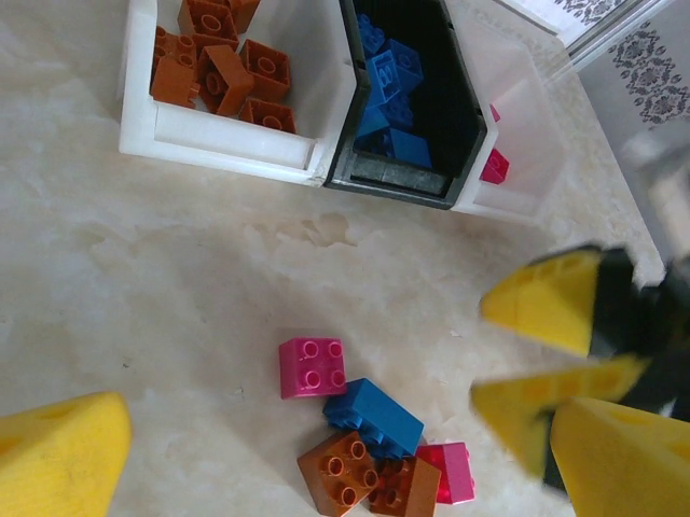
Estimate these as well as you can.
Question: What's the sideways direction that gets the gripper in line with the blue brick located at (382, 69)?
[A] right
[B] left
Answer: [A] right

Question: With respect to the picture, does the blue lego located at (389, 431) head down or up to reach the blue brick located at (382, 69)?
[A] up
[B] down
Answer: [A] up

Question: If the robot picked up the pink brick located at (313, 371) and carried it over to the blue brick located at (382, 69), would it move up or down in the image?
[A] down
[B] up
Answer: [B] up

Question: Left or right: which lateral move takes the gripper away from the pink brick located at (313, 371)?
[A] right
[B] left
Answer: [A] right

